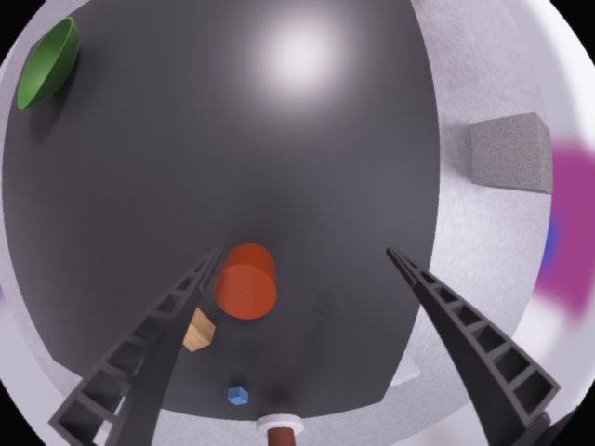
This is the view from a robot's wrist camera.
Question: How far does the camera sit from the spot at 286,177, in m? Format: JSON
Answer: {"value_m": 0.195}

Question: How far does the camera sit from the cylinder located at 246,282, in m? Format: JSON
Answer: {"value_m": 0.150}

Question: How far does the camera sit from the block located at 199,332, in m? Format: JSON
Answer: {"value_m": 0.181}

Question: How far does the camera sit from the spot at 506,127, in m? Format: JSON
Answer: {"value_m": 0.763}

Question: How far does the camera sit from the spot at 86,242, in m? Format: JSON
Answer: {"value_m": 0.171}

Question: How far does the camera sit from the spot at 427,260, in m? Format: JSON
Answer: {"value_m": 0.237}

